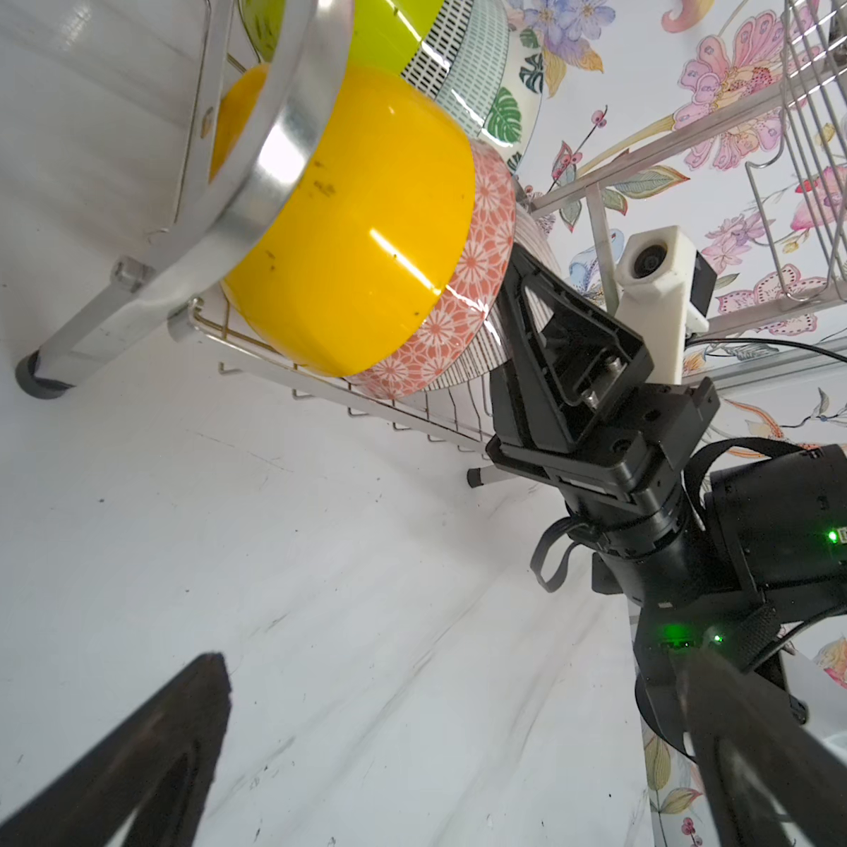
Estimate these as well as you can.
(1) With depth held fixed, what translation aligns the gripper with the pink patterned bowl at <406, 372>, in millimetres? Digits only. Positive means right and down.
Solution: (-19, -16)
(2) depth of the pink patterned bowl at <406, 372>
(in millimetres) Digits only.
Solution: 189
